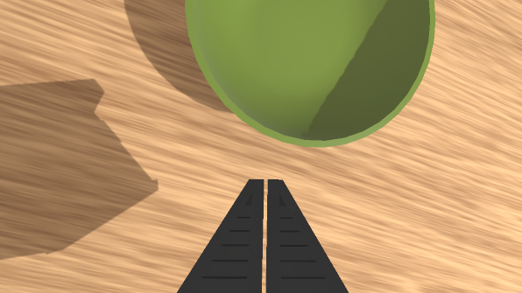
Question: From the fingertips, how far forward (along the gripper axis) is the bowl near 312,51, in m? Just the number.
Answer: 0.092

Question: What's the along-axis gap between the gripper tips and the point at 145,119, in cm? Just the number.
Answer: 5.6

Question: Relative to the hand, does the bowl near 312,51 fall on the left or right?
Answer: right

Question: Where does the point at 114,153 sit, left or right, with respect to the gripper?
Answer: left

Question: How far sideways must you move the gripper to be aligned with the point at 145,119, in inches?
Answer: left 2.3

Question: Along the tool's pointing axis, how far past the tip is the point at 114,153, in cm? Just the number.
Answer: 4.2

